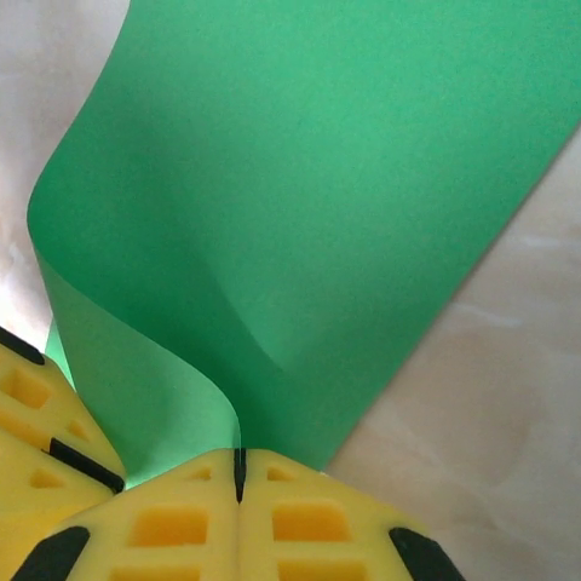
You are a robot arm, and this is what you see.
Moving straight along its axis, the tool tip reaches the level of the green paper at column 280, row 178 after one inch.
For a straight-on approach to the green paper at column 280, row 178, shift the end effector zero inches right and two inches up.
